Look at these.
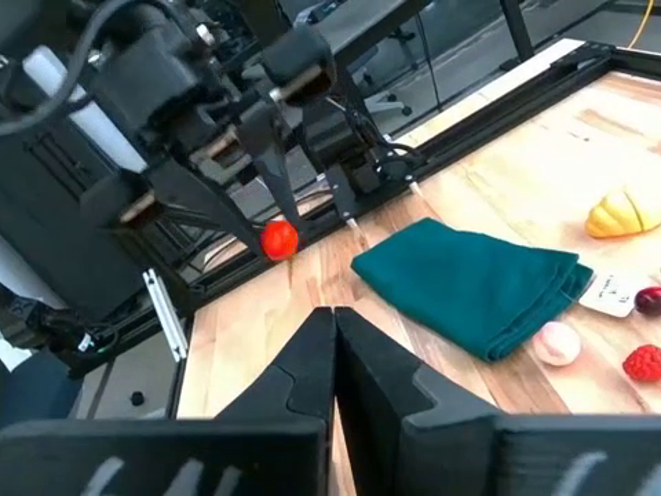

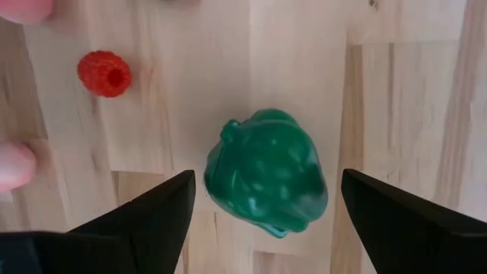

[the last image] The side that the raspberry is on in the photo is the left.
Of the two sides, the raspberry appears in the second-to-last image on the right.
